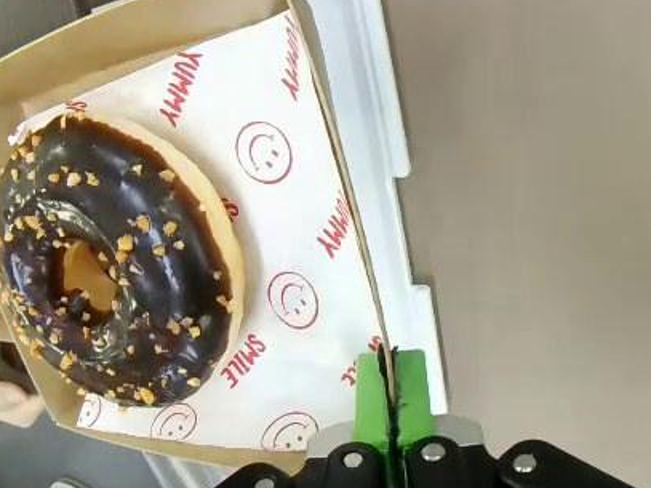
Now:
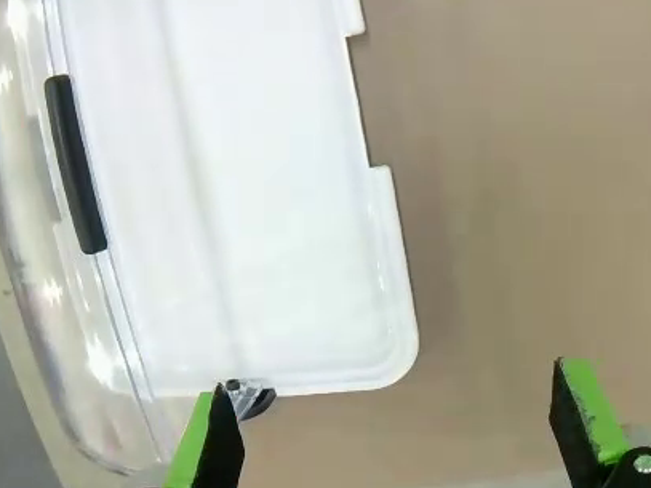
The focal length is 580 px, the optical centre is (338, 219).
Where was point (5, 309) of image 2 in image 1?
hidden
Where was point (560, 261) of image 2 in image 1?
[575, 357]
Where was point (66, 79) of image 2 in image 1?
hidden
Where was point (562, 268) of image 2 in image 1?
[576, 362]
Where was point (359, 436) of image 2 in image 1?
hidden
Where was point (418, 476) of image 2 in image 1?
hidden
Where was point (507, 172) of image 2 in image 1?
[536, 289]
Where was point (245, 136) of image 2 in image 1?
[301, 243]
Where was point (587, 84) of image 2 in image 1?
[621, 221]
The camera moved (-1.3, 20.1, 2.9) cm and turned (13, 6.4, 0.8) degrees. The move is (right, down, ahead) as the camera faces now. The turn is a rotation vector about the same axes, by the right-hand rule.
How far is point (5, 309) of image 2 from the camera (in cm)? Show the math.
Same point in image 1: hidden, so can't triangulate
Depth by eye ≈ 161.3 cm
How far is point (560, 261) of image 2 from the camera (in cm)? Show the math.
Same point in image 1: (575, 357)
Lens distortion: too large to triangulate
Depth by eye ≈ 44.5 cm
